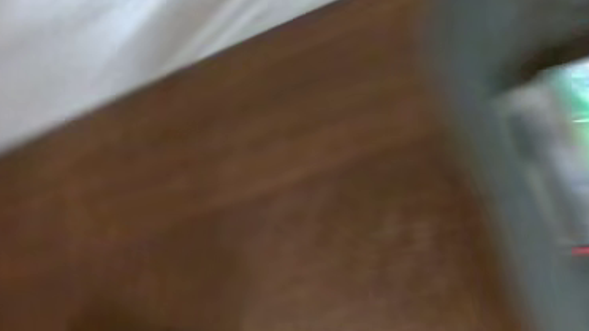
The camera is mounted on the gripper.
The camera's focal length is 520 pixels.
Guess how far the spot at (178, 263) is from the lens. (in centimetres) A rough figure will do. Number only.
47
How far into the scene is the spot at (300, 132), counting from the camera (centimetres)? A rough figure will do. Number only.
47
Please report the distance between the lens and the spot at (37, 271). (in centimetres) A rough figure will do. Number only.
51
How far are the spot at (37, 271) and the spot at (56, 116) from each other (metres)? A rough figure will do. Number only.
0.16
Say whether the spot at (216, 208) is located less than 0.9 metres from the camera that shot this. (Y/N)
Y
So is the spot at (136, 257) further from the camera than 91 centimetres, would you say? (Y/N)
N
